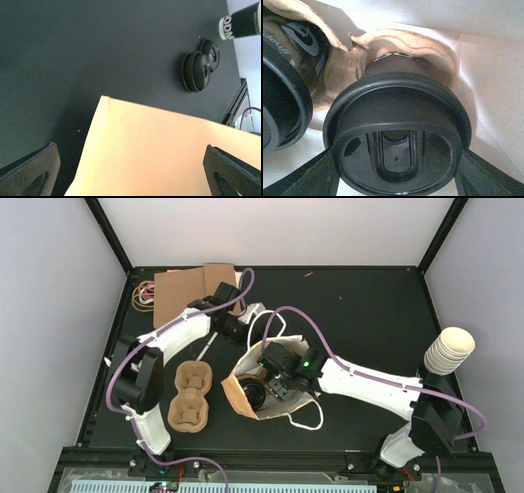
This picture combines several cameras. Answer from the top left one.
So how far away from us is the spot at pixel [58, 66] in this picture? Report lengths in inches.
7.2 inches
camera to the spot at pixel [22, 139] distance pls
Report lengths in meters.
0.162 meters
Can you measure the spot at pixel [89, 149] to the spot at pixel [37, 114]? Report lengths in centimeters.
6.9 centimeters
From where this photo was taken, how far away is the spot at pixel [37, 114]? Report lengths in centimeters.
17.0 centimeters
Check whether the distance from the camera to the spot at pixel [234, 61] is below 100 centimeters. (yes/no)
Yes
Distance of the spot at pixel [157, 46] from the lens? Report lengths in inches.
11.3 inches
